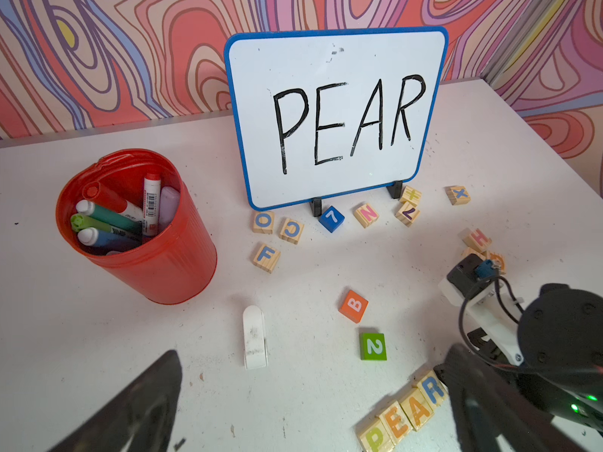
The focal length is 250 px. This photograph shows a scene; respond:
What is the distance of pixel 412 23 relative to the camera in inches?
21.06

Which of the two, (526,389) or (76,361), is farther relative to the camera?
(76,361)

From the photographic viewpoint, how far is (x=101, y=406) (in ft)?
0.908

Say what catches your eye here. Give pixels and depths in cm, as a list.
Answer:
- red marker cup [159, 270]: 24.2 cm
- white cap [255, 339]: 29.0 cm

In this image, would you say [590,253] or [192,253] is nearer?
[192,253]

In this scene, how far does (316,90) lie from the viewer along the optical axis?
12.78 inches

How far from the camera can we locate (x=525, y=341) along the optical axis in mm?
186

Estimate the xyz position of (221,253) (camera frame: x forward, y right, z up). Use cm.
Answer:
(37.1, -11.6, -3.7)

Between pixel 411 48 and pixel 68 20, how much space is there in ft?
1.547

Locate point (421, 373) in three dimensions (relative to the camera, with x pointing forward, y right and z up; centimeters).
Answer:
(32.7, 15.4, -17.8)

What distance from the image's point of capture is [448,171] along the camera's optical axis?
500 mm

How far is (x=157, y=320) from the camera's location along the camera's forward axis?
0.321 metres

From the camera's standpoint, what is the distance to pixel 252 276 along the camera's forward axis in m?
0.360

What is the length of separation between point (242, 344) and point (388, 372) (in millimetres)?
188

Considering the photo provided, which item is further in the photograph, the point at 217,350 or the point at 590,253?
the point at 590,253

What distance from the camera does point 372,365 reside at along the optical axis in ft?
1.066

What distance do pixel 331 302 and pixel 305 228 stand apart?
0.377ft

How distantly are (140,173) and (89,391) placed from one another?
23.1cm
